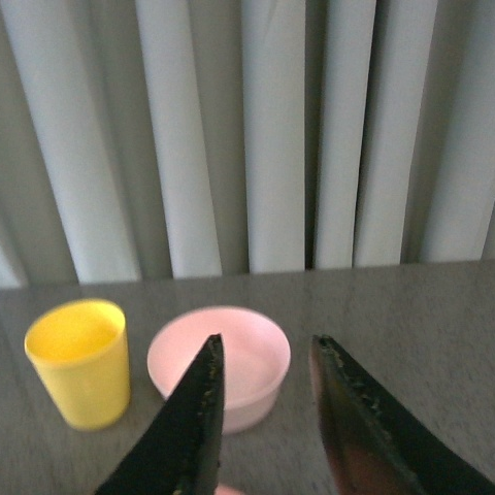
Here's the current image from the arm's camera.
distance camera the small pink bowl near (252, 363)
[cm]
39.5 centimeters.
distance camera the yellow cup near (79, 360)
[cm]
29.8 centimeters.
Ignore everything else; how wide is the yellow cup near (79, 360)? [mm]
71 millimeters, roughly.
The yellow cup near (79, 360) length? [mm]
That's around 111 millimeters.
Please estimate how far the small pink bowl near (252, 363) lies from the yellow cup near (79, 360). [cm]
It's about 16.7 centimeters.
